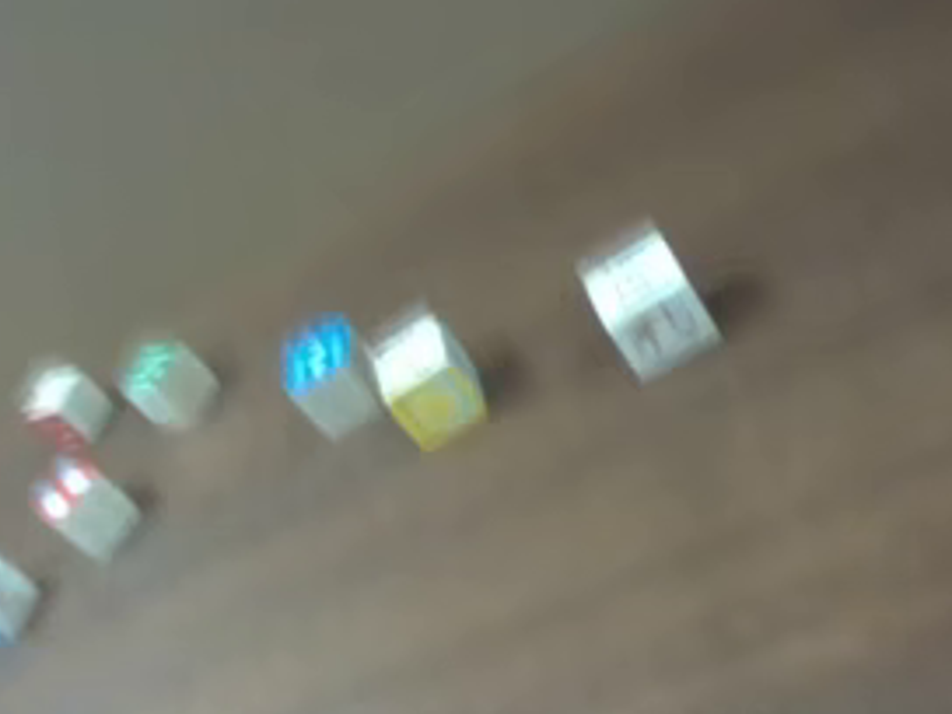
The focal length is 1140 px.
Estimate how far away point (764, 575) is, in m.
0.31
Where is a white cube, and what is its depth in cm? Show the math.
Position in the image: (645, 299)
Edges: (612, 247), (682, 361)
Size in the image = √((682 − 612)² + (361 − 247)²) = 134 px
Physical size ≈ 4.5 cm
Depth = focal length × physical size ÷ size in the image = 1140 × 4.5 ÷ 134 = 38.3 cm
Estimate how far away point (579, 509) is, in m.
0.36
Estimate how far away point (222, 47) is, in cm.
57.7
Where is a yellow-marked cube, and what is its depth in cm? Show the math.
Position in the image: (428, 379)
Edges: (388, 324), (460, 432)
Size in the image = √((460 − 388)² + (432 − 324)²) = 130 px
Physical size ≈ 5.0 cm
Depth = focal length × physical size ÷ size in the image = 1140 × 5.0 ÷ 130 = 43.8 cm
